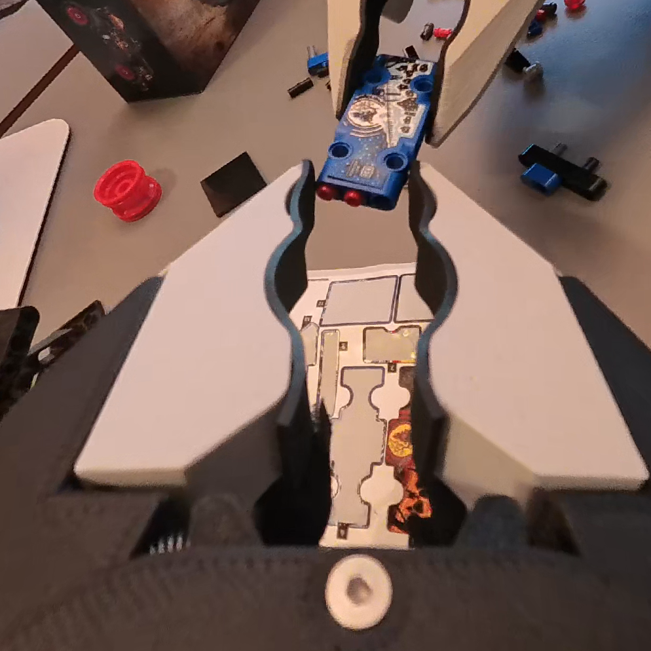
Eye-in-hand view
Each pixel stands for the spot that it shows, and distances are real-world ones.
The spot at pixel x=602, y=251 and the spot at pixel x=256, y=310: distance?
16.0 centimeters
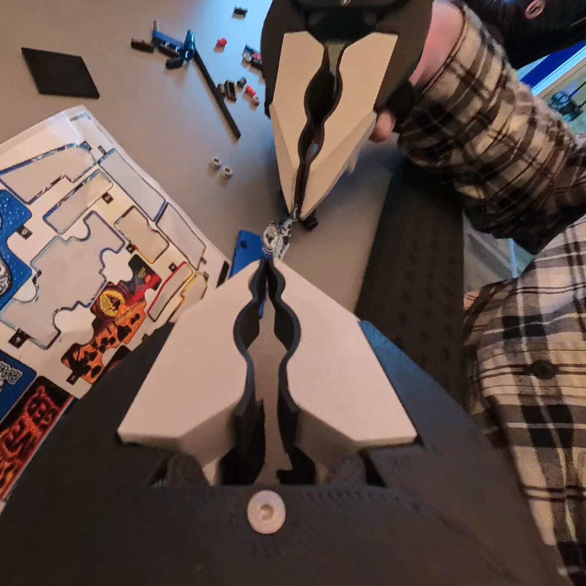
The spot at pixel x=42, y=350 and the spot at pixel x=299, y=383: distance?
8.3 centimeters
